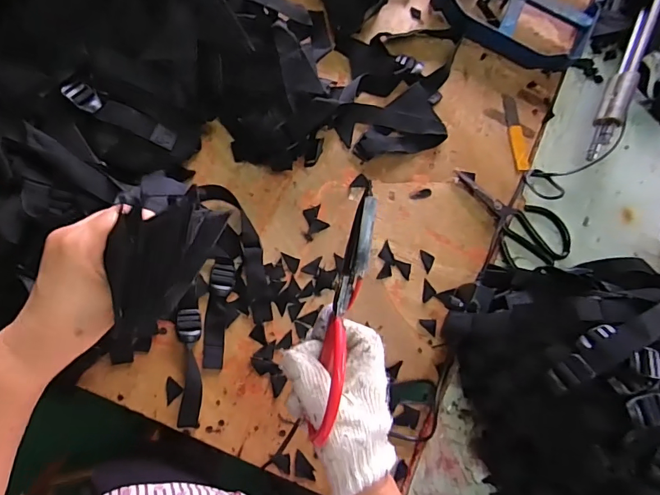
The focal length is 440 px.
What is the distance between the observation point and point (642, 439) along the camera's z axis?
0.45 m

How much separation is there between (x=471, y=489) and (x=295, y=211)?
0.42m

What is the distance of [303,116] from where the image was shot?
0.54 metres

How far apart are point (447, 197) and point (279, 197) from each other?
23.0 cm

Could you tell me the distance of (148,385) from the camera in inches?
20.02

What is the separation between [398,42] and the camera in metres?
0.64

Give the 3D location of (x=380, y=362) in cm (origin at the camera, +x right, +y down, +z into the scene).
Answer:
(3.9, 9.6, 36.4)

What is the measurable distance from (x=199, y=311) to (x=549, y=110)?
55.5 centimetres

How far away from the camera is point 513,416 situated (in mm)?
501

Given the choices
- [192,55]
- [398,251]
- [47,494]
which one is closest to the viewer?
[192,55]

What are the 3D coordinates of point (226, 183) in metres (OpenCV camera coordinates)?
(-0.138, -0.082, 0.570)

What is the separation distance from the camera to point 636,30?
661mm

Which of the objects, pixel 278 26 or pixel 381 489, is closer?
pixel 381 489

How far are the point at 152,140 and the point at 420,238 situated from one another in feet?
1.20

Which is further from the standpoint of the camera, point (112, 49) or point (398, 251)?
point (398, 251)

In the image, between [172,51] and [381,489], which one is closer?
[381,489]

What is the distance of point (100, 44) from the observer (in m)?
0.47

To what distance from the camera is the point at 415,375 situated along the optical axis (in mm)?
581

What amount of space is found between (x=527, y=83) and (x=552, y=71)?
0.138 ft

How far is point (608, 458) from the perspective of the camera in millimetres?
461

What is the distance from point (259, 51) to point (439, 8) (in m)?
0.28

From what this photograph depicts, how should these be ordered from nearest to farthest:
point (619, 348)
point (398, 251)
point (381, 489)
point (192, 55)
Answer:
1. point (381, 489)
2. point (619, 348)
3. point (192, 55)
4. point (398, 251)

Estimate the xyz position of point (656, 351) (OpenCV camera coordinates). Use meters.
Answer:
(0.315, 0.104, 0.463)
